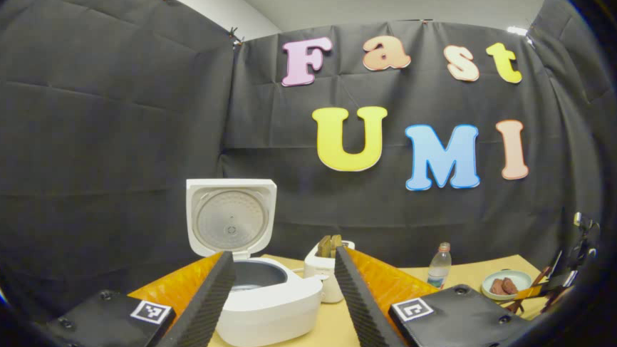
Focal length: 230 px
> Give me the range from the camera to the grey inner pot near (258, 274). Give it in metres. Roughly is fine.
0.60 m
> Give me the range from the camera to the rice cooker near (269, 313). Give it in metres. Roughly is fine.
0.29 m
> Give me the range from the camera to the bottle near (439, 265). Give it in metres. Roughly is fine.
0.50 m
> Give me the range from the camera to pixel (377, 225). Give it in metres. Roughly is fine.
0.98 m
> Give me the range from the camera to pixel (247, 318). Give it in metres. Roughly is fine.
0.28 m
